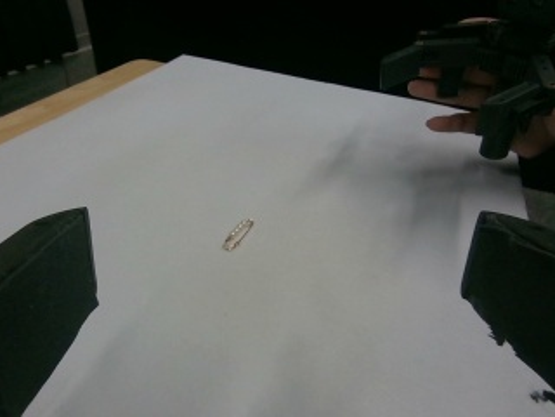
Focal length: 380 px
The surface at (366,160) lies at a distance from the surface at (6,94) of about 2001mm.
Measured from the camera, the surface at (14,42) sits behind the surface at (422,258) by 1449mm.
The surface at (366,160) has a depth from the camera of 407mm.
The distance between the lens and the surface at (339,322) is 249mm.
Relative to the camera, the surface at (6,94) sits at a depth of 1719mm.
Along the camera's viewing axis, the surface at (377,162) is 406mm out.
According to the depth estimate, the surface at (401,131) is 466mm from the camera.
